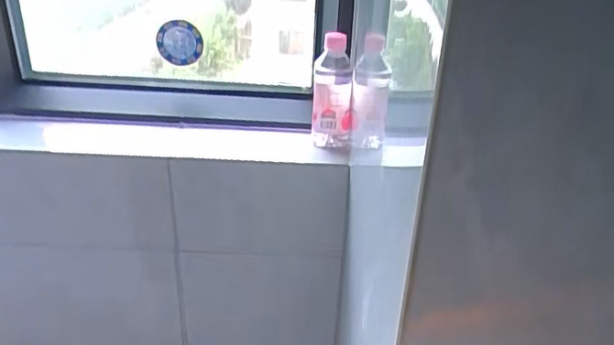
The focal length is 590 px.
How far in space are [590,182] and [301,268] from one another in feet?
2.046

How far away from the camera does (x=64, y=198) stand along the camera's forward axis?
877mm

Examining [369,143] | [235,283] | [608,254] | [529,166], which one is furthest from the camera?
[235,283]

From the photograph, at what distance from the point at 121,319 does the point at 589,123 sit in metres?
0.872

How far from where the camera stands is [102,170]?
0.855 meters

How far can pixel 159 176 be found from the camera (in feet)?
2.812

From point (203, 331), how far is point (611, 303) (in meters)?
0.761

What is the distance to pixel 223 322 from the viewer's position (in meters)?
1.009

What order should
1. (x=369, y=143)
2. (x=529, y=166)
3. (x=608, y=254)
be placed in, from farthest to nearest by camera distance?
(x=369, y=143) > (x=608, y=254) > (x=529, y=166)

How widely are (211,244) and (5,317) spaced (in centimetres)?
38.4

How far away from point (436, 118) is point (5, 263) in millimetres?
832

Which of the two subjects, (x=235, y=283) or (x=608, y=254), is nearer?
(x=608, y=254)

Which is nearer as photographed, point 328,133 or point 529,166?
point 529,166

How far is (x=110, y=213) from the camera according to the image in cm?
89.1

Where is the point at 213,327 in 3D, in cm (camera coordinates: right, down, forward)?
(-16.2, 26.7, 101.3)

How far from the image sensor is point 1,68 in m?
0.946

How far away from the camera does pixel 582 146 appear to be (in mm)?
331

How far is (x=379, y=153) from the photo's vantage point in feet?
2.896

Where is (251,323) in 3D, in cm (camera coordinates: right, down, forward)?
(-9.5, 25.9, 100.5)

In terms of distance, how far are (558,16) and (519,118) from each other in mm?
59

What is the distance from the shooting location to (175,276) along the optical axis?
951 millimetres

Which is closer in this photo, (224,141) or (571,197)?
(571,197)

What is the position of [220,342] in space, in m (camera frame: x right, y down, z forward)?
(-0.152, 0.299, 1.029)
